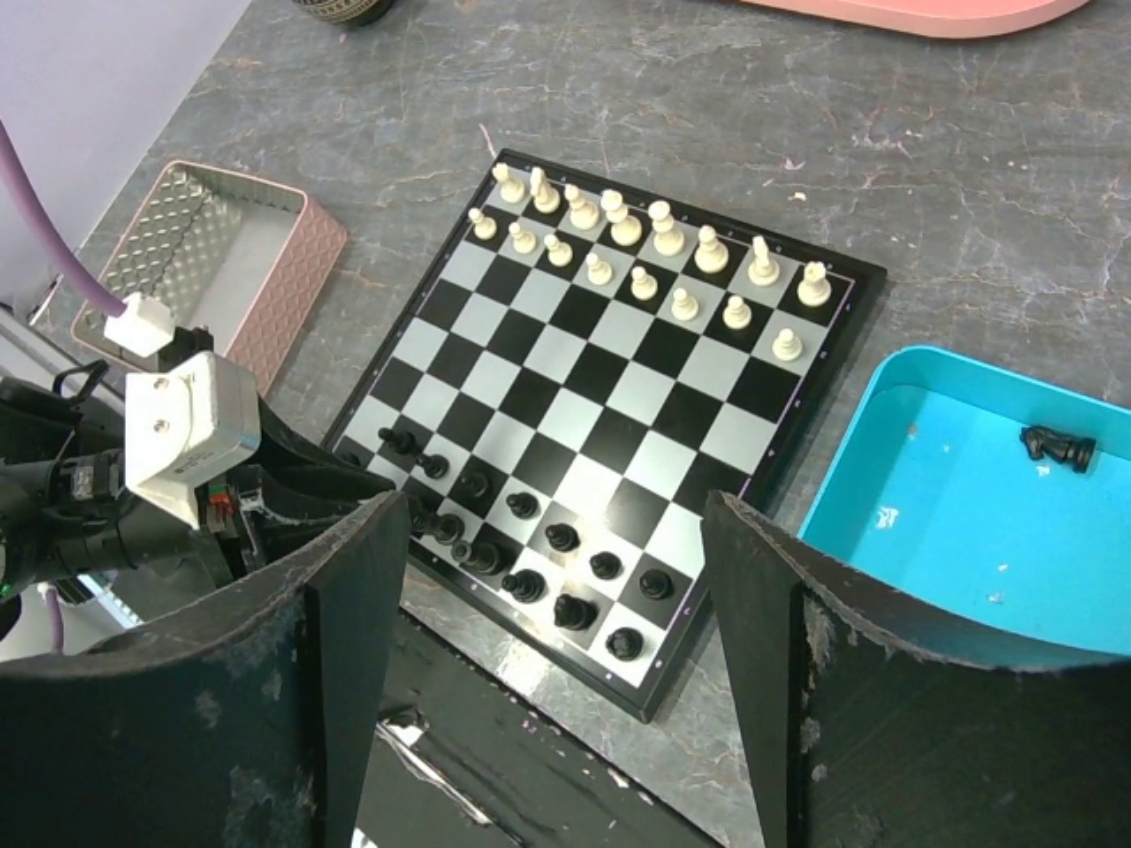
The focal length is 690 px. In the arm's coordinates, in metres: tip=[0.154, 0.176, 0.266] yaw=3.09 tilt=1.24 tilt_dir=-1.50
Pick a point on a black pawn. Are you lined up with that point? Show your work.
Black pawn: at (658, 587)
Where the gripper would land if lowered vertically: (709, 602)
Offset right in the image ≈ -0.024 m
Offset up in the image ≈ 0.008 m
Image right, in the arm's axes = (cos(yaw), sin(yaw)) = (cos(3.09), sin(3.09)) = (-0.999, 0.052)
Image up, in the arm's axes = (-sin(yaw), cos(yaw)) = (-0.052, -0.999)
Move = offset right * image right + offset up * image up = -0.024 * (-0.999, 0.052) + 0.008 * (-0.052, -0.999) = (0.024, -0.009) m
New position = tip + move = (0.154, 0.176) + (0.024, -0.009) = (0.178, 0.167) m
Length of the move = sqrt(0.024^2 + (-0.009)^2) = 0.026 m
Lined up (within 0.02 m)? 0.026 >= 0.02, so no
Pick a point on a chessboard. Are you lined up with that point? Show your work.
Chessboard: at (559, 398)
Where the gripper would land if lowered vertically: (709, 602)
Offset right in the image ≈ -0.080 m
Offset up in the image ≈ 0.124 m
Image right, in the arm's axes = (cos(yaw), sin(yaw)) = (cos(3.09), sin(3.09)) = (-0.999, 0.052)
Image up, in the arm's axes = (-sin(yaw), cos(yaw)) = (-0.052, -0.999)
Move = offset right * image right + offset up * image up = -0.080 * (-0.999, 0.052) + 0.124 * (-0.052, -0.999) = (0.073, -0.128) m
New position = tip + move = (0.154, 0.176) + (0.073, -0.128) = (0.227, 0.048) m
Length of the move = sqrt(0.073^2 + (-0.128)^2) = 0.147 m
Lined up (within 0.02 m)? 0.147 >= 0.02, so no
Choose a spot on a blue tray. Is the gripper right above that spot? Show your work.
Blue tray: at (932, 502)
Where the gripper would land if lowered vertically: (709, 602)
Offset right in the image ≈ 0.119 m
Offset up in the image ≈ 0.046 m
Image right, in the arm's axes = (cos(yaw), sin(yaw)) = (cos(3.09), sin(3.09)) = (-0.999, 0.052)
Image up, in the arm's axes = (-sin(yaw), cos(yaw)) = (-0.052, -0.999)
Move = offset right * image right + offset up * image up = 0.119 * (-0.999, 0.052) + 0.046 * (-0.052, -0.999) = (-0.121, -0.040) m
New position = tip + move = (0.154, 0.176) + (-0.121, -0.040) = (0.033, 0.136) m
Length of the move = sqrt((-0.121)^2 + (-0.040)^2) = 0.127 m
Lined up (within 0.02 m)? 0.127 >= 0.02, so no
